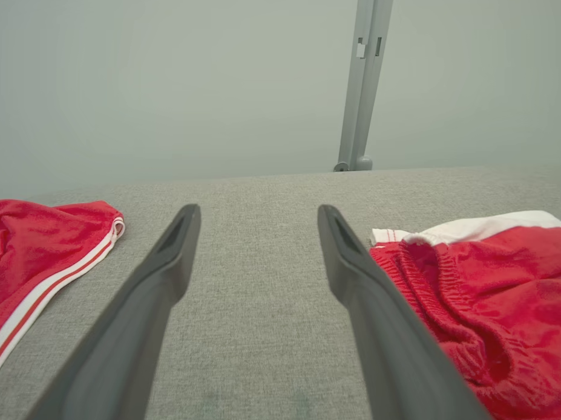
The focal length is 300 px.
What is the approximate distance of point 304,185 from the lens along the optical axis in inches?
14.27

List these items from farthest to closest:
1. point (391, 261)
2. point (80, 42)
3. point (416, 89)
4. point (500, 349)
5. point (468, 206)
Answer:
point (416, 89) → point (80, 42) → point (468, 206) → point (391, 261) → point (500, 349)

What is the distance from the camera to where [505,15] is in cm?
59.1

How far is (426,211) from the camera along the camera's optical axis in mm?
311

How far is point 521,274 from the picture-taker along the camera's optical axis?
0.197 m

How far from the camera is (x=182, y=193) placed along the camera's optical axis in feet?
1.114

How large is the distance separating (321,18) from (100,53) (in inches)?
16.67

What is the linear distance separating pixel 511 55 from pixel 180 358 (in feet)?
2.693

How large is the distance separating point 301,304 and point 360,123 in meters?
0.558

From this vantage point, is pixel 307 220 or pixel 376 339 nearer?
pixel 376 339

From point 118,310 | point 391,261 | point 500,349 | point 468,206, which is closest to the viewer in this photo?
point 118,310

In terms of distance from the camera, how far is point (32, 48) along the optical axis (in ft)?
1.610

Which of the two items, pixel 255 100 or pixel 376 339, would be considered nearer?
pixel 376 339

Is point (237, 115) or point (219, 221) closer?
point (219, 221)

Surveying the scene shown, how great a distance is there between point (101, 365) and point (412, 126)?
0.761m

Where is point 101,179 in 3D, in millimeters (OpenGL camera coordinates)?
(-422, 73, -656)

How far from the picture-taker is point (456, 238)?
0.685 feet

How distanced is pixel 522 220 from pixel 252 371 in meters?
0.211

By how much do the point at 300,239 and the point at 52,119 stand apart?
24.46 inches

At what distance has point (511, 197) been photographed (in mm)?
346

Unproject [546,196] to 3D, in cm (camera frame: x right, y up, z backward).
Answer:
(29.7, 1.6, -35.1)

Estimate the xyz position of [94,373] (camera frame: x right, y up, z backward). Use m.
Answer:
(-0.034, -0.030, -0.051)

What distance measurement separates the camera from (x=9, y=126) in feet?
1.839
